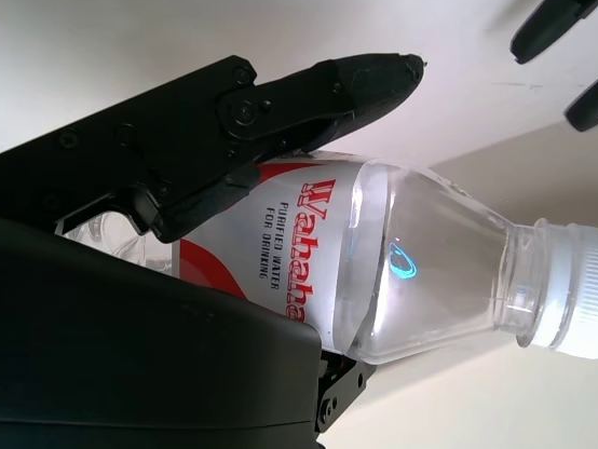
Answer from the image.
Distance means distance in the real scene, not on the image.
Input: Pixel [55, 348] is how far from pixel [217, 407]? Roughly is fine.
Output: 3 centimeters.
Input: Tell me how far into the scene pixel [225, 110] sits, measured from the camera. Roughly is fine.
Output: 8 centimeters.
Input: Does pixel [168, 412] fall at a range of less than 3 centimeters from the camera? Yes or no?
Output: No.
